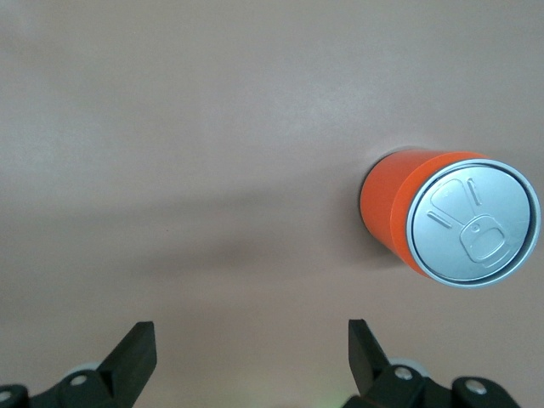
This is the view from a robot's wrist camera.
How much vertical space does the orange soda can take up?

About 20 centimetres

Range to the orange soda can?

About 40 centimetres

